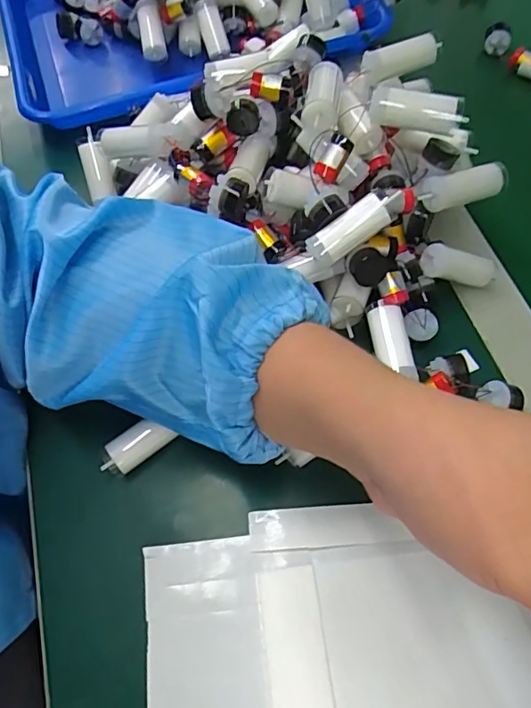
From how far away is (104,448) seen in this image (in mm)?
299

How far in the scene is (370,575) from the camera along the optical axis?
0.915 feet

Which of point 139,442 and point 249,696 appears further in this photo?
point 139,442

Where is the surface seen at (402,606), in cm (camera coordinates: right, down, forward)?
(7.1, 13.2, 27.3)

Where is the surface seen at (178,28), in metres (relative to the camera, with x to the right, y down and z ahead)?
(-0.079, -0.294, 0.473)

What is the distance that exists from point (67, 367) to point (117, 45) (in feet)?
1.27

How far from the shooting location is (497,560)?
171mm

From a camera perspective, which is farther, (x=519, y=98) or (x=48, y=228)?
(x=519, y=98)

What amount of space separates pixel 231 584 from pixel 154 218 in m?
0.20

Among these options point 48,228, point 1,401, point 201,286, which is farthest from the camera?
point 1,401

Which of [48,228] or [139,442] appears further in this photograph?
[139,442]

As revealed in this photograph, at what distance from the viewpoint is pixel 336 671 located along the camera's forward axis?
0.26 meters

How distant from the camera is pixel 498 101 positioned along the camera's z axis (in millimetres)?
509

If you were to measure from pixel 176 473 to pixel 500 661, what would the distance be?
0.19 meters

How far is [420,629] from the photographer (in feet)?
0.88

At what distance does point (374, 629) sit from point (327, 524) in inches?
2.20

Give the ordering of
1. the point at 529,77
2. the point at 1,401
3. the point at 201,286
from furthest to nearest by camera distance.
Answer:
the point at 529,77, the point at 1,401, the point at 201,286

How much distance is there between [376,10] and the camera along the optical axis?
47.1cm

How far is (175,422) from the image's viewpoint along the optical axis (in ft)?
0.89

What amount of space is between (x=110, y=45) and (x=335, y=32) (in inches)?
8.53

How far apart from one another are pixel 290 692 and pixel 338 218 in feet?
0.81

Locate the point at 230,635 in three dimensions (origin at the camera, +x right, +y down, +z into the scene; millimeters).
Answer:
(-18, 142, 264)

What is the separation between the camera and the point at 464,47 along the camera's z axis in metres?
0.59
